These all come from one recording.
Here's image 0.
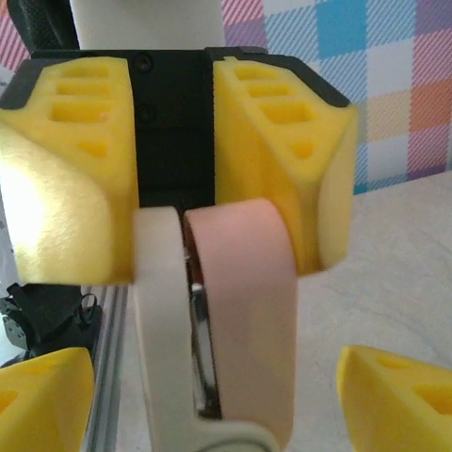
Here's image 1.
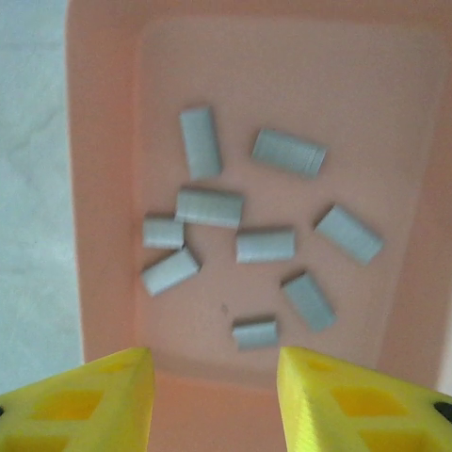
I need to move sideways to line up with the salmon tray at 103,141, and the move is 4 cm to the left.
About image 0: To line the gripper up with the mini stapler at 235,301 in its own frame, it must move 4 cm up.
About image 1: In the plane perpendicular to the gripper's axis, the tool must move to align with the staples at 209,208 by 0 cm to the left and 1 cm up.
